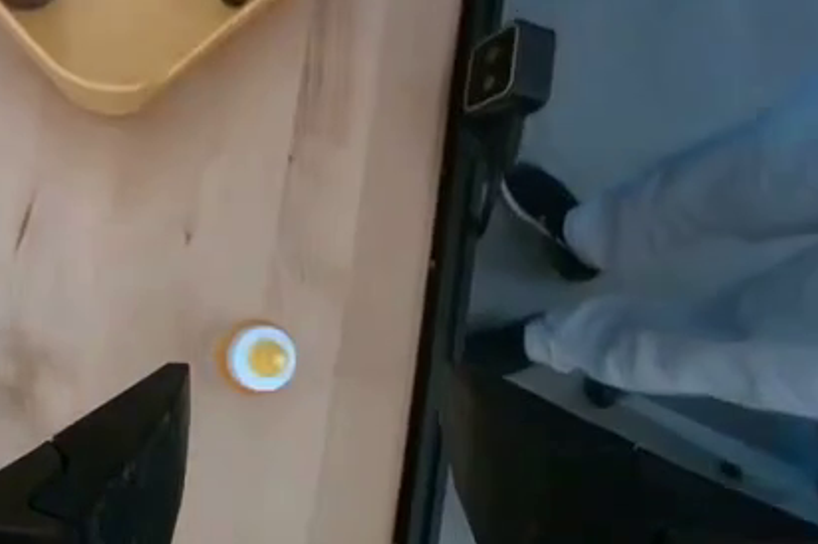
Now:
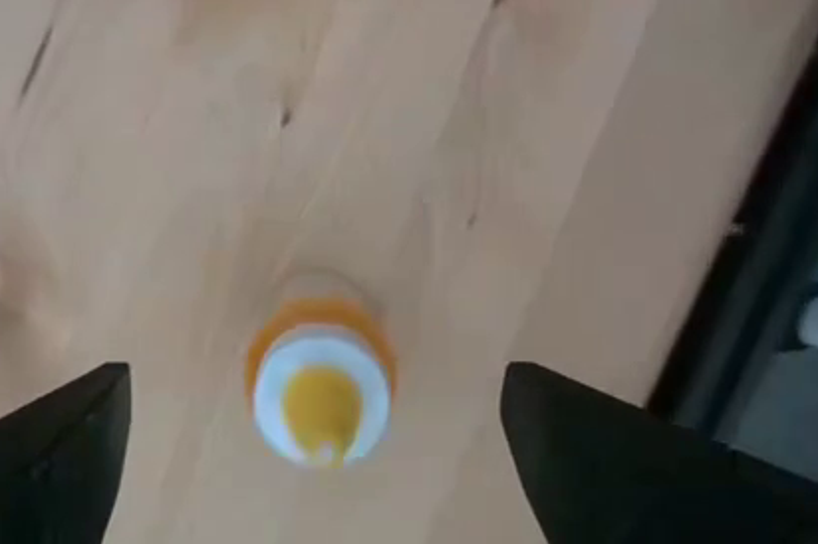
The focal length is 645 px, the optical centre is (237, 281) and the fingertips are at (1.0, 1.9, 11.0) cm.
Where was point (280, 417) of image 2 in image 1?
[249, 368]
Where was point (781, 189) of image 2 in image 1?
[446, 240]
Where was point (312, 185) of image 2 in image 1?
[211, 273]
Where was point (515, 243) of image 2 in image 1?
[327, 287]
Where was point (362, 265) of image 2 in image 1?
[249, 312]
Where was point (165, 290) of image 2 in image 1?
[131, 354]
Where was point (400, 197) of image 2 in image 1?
[261, 271]
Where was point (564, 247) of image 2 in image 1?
[353, 285]
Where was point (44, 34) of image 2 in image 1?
[27, 208]
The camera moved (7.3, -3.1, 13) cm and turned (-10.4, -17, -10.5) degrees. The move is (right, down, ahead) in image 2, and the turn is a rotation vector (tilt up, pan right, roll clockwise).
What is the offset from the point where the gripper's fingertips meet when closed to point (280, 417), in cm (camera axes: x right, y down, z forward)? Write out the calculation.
Match in image 1: (249, 368)
Lens distortion: small
Without the rotation = (249, 368) rotated by (10.4, 17, 10.5) degrees = (440, 270)
Disparity in x = 440 - 280 = 160 px
Pixels from centre = 440 - 237 = 203 px
Depth = (focal length * move right - pixels from centre * move ahead) / disparity = (645 * 7.3 - 203 * 13) / 160 = (4708.5 - 2639) / 160 = 2069.5 / 160 = 12.9 cm
Right of the camera = (x - centre x) * depth / focal length = (280 - 237) * 12.9 / 645 = 0.9 cm
Down from the camera = (y - centre y) * depth / focal length = (417 - 281) * 12.9 / 645 = 2.7 cm
Offset = (right, down, depth) - fingertips = (0.9, 2.7, 12.9) - (1.0, 1.9, 11.0) = (-0.1, 0.8, 1.9) cm
Would the fingertips close on that exact spot? no
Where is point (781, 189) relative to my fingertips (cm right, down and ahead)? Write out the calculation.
Match in image 1: (446, 240)
Lens distortion: too large to triangulate
Estimated depth ~ 20.8 cm
Right of the camera ~ 17.8 cm
Down from the camera ~ -3.0 cm
Offset = (right, down, depth) - fingertips = (17.8, -3.0, 20.8) - (1.0, 1.9, 11.0) = (16.8, -4.9, 9.8) cm
Would the fingertips close on that exact spot? no
